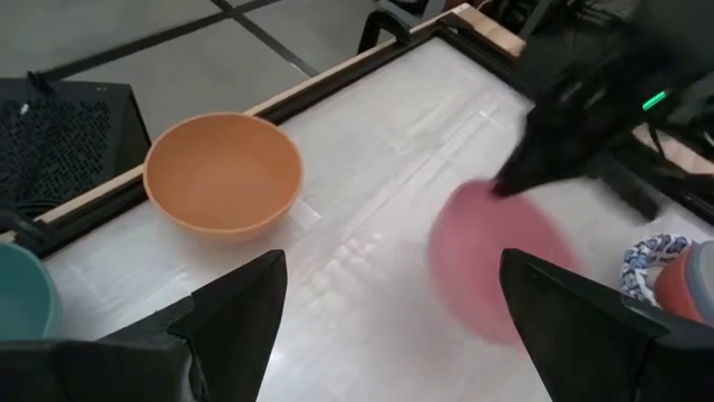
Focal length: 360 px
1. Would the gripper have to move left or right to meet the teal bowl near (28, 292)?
Left.
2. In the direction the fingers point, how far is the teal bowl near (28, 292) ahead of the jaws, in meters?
0.156 m.
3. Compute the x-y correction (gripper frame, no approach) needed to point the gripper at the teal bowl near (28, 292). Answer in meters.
Left by 0.286 m, down by 0.115 m.
